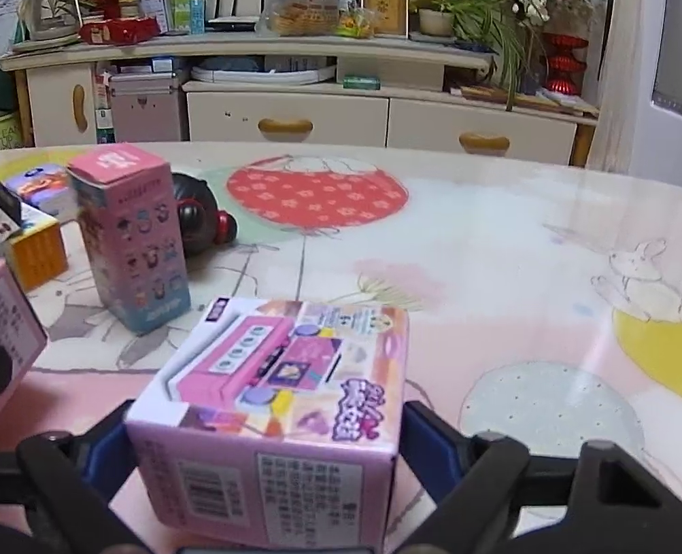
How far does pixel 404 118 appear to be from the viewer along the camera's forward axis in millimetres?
1298

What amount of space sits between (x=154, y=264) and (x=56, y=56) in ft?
4.48

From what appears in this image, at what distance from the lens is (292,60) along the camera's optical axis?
1.30 m

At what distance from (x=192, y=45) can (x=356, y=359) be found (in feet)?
4.37

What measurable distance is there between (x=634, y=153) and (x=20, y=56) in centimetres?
182.3

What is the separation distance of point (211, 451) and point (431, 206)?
0.31 meters

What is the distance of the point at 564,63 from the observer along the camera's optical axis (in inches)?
54.50

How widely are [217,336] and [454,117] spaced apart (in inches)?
50.64

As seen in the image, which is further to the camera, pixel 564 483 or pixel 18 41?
pixel 18 41

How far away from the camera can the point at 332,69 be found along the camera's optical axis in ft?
4.31

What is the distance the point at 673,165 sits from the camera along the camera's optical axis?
118.5cm

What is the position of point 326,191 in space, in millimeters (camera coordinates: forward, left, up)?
(397, 11, 68)

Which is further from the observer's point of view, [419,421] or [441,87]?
[441,87]

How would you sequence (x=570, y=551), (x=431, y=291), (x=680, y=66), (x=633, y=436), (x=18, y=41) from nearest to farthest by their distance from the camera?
(x=570, y=551)
(x=633, y=436)
(x=431, y=291)
(x=680, y=66)
(x=18, y=41)

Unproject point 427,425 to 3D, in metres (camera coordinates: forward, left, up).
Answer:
(0.114, -0.021, -0.034)

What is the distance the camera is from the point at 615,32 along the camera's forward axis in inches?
45.41

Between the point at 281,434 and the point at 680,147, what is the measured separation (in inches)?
58.44

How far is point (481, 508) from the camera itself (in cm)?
6.9

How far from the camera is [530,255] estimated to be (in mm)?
333

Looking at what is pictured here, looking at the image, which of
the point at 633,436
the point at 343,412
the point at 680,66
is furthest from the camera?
the point at 680,66

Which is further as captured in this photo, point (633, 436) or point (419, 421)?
point (633, 436)

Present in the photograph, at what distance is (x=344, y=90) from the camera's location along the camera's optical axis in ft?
4.18

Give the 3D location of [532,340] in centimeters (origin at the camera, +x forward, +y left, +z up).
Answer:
(25.9, -10.4, -3.3)
